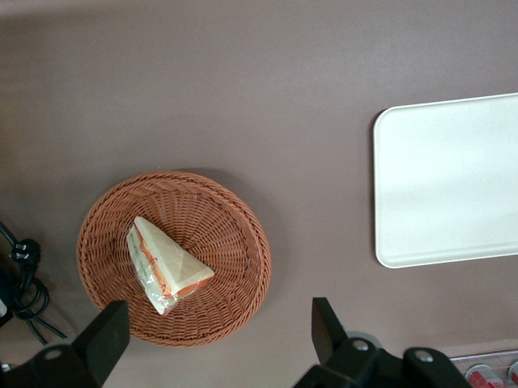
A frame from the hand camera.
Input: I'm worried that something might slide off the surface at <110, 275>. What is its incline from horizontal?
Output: 58 degrees
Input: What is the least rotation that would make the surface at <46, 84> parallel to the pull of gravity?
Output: 90 degrees
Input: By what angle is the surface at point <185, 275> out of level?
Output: 89 degrees
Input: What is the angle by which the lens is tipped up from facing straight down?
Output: 14 degrees
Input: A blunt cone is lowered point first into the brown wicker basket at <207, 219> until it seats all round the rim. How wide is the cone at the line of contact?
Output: 27 cm
